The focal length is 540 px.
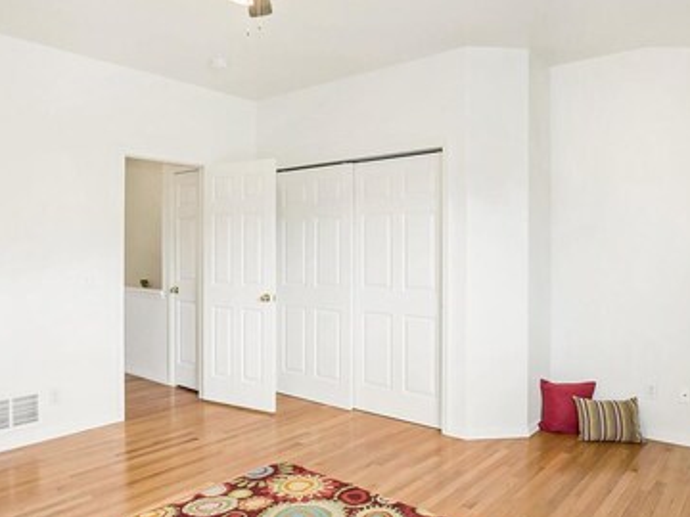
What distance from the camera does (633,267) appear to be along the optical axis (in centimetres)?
381

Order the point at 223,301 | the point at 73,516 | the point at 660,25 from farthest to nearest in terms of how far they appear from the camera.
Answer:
the point at 223,301, the point at 660,25, the point at 73,516

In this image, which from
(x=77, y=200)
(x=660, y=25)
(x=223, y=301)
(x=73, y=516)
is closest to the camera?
(x=73, y=516)

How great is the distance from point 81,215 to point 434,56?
2.82m

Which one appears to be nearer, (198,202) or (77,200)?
(77,200)

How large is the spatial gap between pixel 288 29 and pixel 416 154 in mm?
1321

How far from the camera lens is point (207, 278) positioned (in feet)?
15.6

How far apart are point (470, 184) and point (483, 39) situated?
97 centimetres

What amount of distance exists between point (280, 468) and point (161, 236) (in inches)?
116

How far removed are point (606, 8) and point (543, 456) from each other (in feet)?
8.93

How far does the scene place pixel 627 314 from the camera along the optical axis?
3.85m

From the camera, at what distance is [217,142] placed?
4823mm

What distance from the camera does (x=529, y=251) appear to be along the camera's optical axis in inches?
150

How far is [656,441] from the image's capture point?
146 inches

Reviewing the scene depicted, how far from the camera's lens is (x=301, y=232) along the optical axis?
15.9 feet

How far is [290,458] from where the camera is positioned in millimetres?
3477

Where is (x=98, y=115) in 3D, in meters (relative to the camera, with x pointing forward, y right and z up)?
(4.01, -1.82, 1.06)

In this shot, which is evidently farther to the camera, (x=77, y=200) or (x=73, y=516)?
(x=77, y=200)

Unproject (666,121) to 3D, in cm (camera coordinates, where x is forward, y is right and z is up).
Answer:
(368, 220, 94)

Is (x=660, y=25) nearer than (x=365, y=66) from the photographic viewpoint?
Yes

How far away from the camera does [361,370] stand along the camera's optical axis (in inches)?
176

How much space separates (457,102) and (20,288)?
325cm

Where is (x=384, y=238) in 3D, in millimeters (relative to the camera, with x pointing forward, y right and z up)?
(4304, 314, 164)
